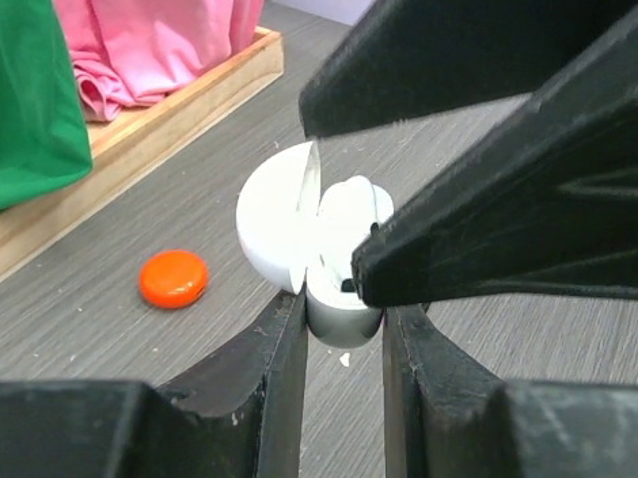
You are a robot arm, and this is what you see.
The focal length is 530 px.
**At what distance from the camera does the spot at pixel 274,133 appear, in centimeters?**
It's roughly 57.6 cm from the lens.

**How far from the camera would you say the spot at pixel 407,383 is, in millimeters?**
81 mm, roughly.

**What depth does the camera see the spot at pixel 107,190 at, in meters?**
It's roughly 0.478 m from the lens.

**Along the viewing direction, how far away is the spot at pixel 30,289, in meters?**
The depth is 0.408 m.

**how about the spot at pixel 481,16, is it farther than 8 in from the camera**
No.

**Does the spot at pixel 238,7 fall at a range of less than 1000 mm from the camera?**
Yes.

